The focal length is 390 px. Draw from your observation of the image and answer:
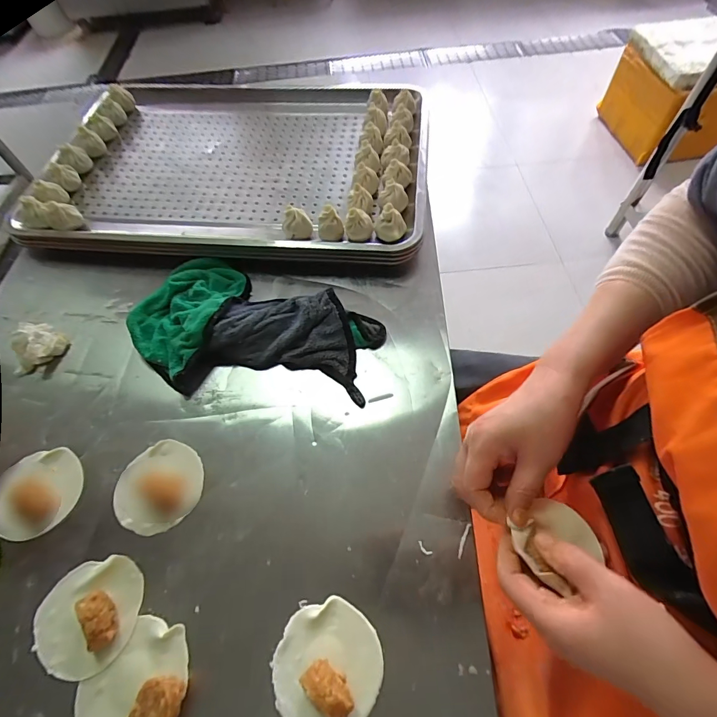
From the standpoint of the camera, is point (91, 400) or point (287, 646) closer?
point (287, 646)

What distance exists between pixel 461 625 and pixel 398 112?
669 millimetres

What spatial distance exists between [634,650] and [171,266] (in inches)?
24.17

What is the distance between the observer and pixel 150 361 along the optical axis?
0.453m

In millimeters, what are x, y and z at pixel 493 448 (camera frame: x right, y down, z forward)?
(109, 72, 314)

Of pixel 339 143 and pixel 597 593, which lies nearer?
pixel 597 593

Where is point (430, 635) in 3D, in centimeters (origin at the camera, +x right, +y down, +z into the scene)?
(5.8, 22.3, 31.7)

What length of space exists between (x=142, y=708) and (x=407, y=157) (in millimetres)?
662

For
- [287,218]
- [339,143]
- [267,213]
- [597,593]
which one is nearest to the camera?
[597,593]

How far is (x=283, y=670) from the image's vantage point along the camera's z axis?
311 millimetres

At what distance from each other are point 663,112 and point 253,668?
2130 mm

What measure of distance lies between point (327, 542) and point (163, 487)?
17.4 cm

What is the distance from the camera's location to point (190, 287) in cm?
50.1

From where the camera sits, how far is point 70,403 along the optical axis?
44.6cm

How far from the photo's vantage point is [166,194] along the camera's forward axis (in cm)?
59.7

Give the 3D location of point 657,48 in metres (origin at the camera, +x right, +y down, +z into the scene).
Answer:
(1.154, -1.200, 1.481)

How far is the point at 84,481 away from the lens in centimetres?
40.0

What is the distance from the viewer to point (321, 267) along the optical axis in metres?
0.526

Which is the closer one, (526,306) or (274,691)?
(274,691)

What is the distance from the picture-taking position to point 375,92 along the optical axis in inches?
24.42

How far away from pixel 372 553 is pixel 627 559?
195mm

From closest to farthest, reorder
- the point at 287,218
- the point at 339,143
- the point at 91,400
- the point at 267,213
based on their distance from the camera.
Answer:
the point at 91,400 < the point at 287,218 < the point at 267,213 < the point at 339,143

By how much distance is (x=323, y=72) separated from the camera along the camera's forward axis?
2.295 m
